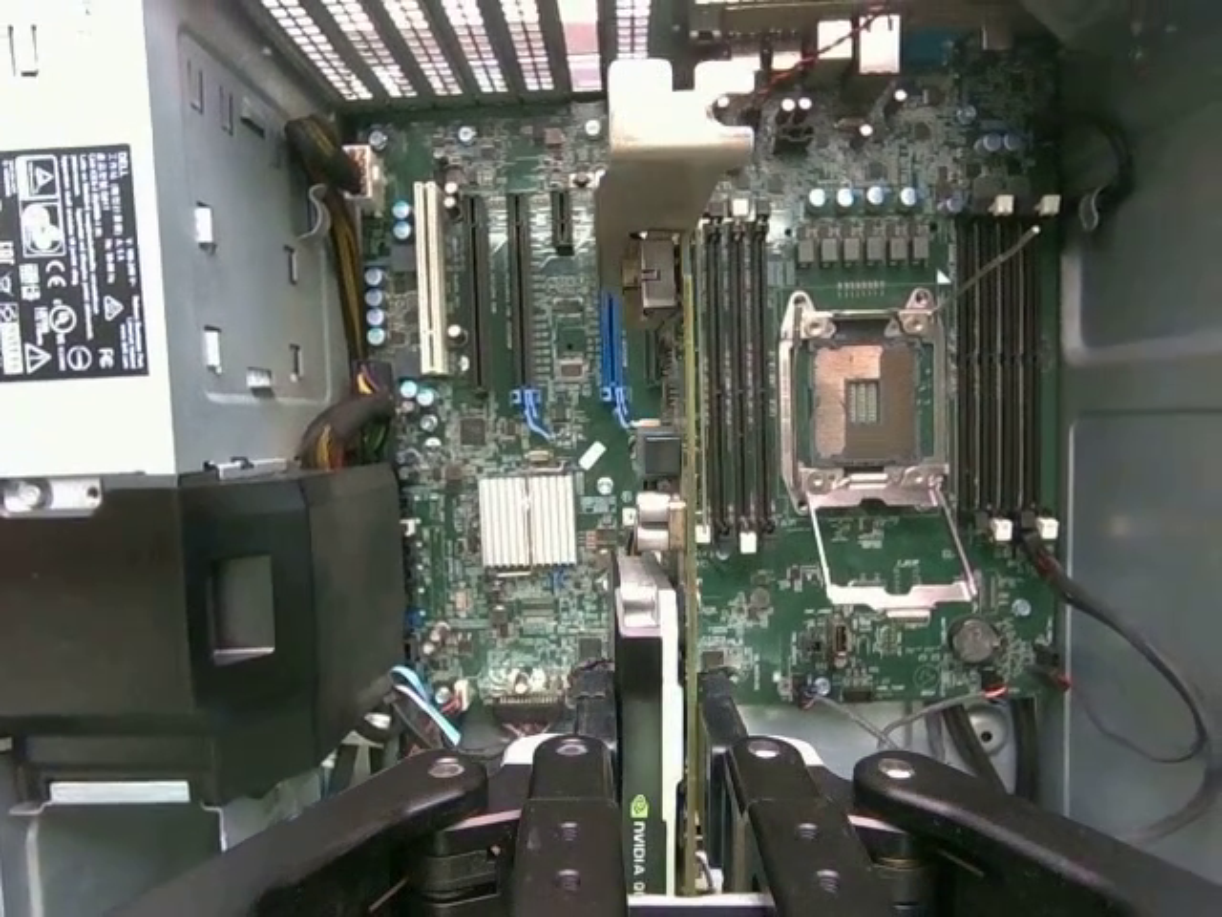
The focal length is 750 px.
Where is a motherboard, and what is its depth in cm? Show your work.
Location: (867, 272)
Edges: (397, 384), (1054, 368)
Apparent size = √((1054 − 397)² + (384 − 368)²) = 657 px
Real size ≈ 30.5 cm
Depth = focal length × real size ÷ apparent size = 750 × 30.5 ÷ 657 = 34.8 cm
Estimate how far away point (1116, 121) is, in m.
0.304
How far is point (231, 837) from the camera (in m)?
0.235
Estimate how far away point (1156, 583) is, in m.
0.288
